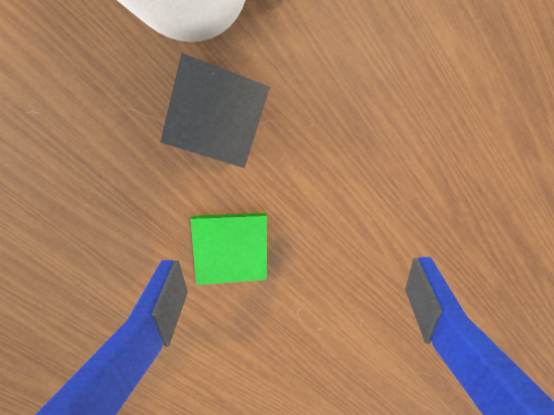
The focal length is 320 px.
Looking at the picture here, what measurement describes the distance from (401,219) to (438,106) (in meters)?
0.09

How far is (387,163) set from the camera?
0.23 m

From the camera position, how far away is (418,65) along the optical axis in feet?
0.68

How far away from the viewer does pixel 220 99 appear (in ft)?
0.52

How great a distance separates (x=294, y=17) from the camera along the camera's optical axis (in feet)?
0.62

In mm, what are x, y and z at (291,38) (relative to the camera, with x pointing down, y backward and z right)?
(-102, -194, 9)

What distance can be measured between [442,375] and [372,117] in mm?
261

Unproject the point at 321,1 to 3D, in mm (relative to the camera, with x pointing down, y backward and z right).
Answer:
(-122, -189, 27)

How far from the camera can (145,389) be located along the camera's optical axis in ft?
0.87

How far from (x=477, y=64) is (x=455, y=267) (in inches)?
6.23

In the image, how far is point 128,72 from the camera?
7.46 inches

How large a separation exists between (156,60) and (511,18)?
22.8 cm

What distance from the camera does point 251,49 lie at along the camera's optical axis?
0.633ft

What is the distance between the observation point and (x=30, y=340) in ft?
0.78
